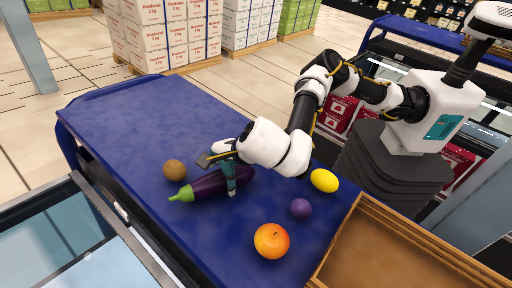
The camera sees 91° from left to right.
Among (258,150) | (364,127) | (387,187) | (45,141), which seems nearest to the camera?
(258,150)

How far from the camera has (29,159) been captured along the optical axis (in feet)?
6.561

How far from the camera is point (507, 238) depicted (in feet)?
5.098

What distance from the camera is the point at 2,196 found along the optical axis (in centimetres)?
174.0

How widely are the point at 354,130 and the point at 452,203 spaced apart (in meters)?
0.585

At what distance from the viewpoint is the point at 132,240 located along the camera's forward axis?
2.456 ft

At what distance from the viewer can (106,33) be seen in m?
3.988

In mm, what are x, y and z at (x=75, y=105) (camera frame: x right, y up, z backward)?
(-580, 124, -814)

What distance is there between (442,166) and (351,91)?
0.602m

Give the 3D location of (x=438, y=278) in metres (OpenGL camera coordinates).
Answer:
(0.393, -0.290, -0.546)

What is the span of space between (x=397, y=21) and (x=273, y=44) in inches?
99.30

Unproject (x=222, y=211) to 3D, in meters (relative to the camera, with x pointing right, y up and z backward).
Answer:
(-0.079, -0.160, -0.601)

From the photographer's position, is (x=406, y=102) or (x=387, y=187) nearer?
(x=406, y=102)

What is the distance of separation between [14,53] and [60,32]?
832 millimetres

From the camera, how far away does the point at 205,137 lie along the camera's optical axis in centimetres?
78.8

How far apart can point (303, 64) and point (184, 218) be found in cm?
401.4

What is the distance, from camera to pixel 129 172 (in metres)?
0.647

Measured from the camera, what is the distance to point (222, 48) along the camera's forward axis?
12.920 feet

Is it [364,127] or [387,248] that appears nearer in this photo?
[387,248]

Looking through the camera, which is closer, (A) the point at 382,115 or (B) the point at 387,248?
(B) the point at 387,248

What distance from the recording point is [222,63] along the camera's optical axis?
148.73 inches

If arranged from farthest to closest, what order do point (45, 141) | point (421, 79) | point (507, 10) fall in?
1. point (45, 141)
2. point (421, 79)
3. point (507, 10)

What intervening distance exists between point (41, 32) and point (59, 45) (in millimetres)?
555
